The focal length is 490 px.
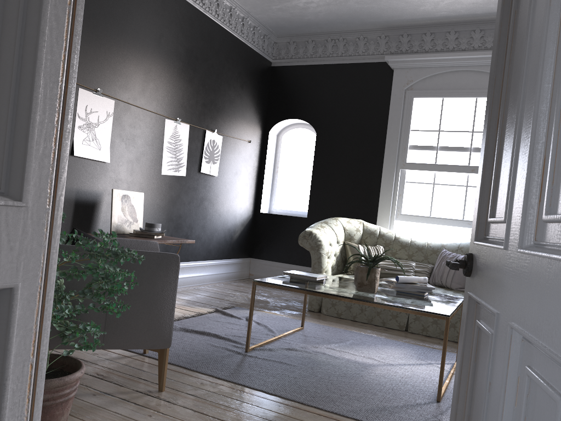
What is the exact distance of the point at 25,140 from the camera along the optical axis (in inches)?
38.1

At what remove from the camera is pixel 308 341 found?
4.25m

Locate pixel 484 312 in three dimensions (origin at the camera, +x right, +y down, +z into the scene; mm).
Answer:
(597, 269, 1421)

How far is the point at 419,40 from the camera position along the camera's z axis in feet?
22.4

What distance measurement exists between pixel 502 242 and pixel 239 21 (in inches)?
250

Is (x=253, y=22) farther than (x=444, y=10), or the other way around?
(x=253, y=22)

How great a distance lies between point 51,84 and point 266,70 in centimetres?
709

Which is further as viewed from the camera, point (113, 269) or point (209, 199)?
point (209, 199)

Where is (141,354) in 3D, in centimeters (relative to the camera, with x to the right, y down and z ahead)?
(-97, 94, 341)

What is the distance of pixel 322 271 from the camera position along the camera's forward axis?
5.64 meters

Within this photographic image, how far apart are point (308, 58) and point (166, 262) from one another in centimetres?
569

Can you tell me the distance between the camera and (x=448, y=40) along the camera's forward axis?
665 centimetres

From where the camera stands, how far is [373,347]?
431 cm

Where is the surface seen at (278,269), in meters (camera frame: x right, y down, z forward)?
(-0.03, 0.78, 7.68)

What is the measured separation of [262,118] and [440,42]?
9.35 feet

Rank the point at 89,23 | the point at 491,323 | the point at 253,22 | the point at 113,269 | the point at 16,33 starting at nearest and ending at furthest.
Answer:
the point at 16,33, the point at 491,323, the point at 113,269, the point at 89,23, the point at 253,22

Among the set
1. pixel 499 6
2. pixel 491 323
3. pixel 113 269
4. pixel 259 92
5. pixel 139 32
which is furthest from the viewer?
pixel 259 92

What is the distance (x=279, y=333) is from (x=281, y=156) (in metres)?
4.26

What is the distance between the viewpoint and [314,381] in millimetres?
3239

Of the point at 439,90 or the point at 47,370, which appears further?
the point at 439,90

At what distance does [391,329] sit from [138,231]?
2815 mm

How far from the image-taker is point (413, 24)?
22.1ft

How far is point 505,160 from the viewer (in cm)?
138
